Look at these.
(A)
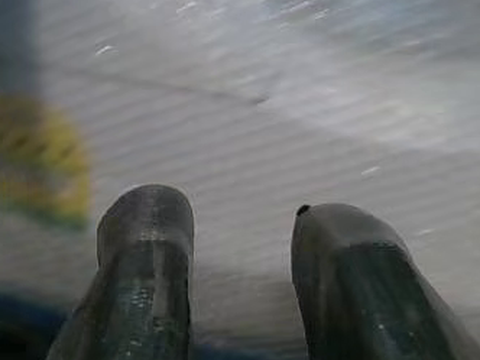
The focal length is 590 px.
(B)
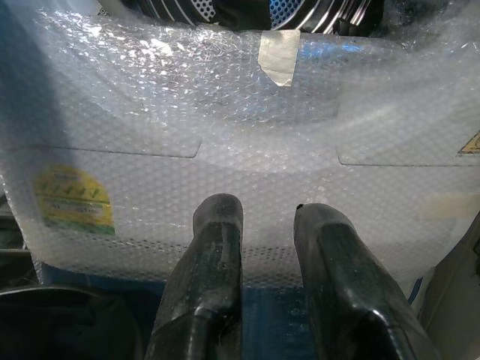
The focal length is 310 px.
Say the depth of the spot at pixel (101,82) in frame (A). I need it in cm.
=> About 29.4 centimeters.
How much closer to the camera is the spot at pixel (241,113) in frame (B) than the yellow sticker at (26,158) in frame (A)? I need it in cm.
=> 4.3 centimeters.
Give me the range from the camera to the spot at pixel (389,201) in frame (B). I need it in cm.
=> About 32.6 centimeters.
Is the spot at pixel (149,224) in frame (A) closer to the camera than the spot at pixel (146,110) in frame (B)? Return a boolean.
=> True
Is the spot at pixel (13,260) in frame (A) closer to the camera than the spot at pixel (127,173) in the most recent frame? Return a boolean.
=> False
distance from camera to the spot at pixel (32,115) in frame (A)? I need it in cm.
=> About 30.7 centimeters.
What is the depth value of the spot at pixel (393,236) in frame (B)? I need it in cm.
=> About 35.3 centimeters.
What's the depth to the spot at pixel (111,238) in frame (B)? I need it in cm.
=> About 33.4 centimeters.
